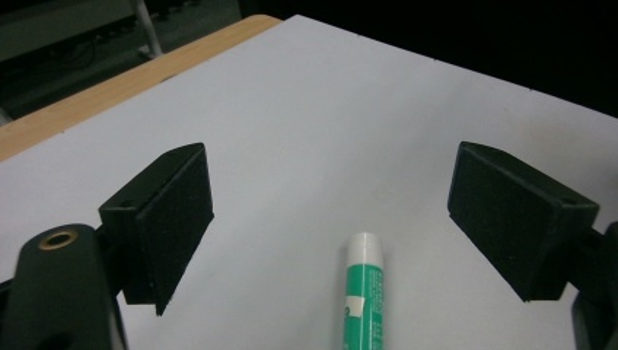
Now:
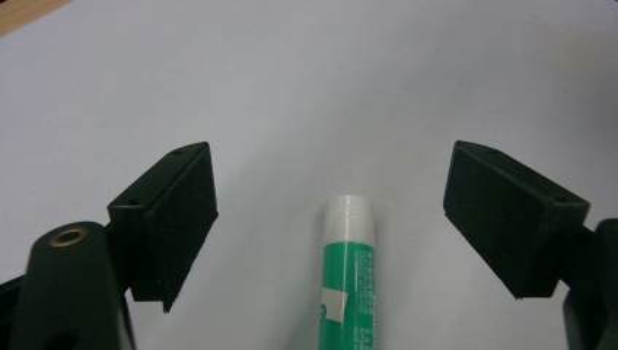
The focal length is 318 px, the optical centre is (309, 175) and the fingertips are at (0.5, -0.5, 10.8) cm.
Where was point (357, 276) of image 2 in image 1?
[371, 287]
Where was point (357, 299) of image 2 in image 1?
[372, 303]
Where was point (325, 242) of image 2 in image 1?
[348, 265]
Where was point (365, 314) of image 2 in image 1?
[377, 313]
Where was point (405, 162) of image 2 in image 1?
[407, 213]
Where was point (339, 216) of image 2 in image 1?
[358, 247]
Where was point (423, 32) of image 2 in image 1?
[417, 116]
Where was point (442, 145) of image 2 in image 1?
[436, 202]
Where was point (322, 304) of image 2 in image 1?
[346, 306]
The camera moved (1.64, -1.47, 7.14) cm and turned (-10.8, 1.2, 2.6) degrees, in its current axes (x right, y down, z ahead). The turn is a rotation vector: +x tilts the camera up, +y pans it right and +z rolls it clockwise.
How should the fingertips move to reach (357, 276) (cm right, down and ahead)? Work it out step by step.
Same point in image 1: (371, 287)
Lens distortion: small
With the camera's turn undone = (371, 287) rotated by (10.8, -1.2, -2.6) degrees = (365, 220)
Parallax in y = 220 − 276 = -56 px
Pixels from centre = 220 − 175 = 45 px
Depth = (focal length × move down − pixels from centre × move ahead) / parallax = (318 × (-1.47) − 45 × 7.14) / (-56) = (-467.46 − 321.3) / (-56) = -788.76 / (-56) = 14.1 cm
Right of the camera = (x − centre x) × depth / focal length = (357 − 309) × 14.1 / 318 = 2.1 cm
Down from the camera = (y − centre y) × depth / focal length = (276 − 175) × 14.1 / 318 = 4.5 cm
Offset = (right, down, depth) − fingertips = (2.1, 4.5, 14.1) − (0.5, -0.5, 10.8) = (1.6, 5.0, 3.3) cm
If I closed now, would that point be between the fingertips? no
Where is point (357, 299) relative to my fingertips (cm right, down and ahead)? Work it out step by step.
Same point in image 1: (372, 303)
Lens distortion: small
With the camera's turn undone = (372, 303) rotated by (10.8, -1.2, -2.6) degrees = (366, 235)
Parallax in y = 235 − 299 = -64 px
Pixels from centre = 235 − 175 = 60 px
Depth = (focal length × move down − pixels from centre × move ahead) / parallax = (318 × (-1.47) − 60 × 7.14) / (-64) = (-467.46 − 428.4) / (-64) = -895.86 / (-64) = 14.0 cm
Right of the camera = (x − centre x) × depth / focal length = (357 − 309) × 14.0 / 318 = 2.1 cm
Down from the camera = (y − centre y) × depth / focal length = (299 − 175) × 14.0 / 318 = 5.5 cm
Offset = (right, down, depth) − fingertips = (2.1, 5.5, 14.0) − (0.5, -0.5, 10.8) = (1.6, 6.0, 3.2) cm
If I closed now, would that point be between the fingertips? no
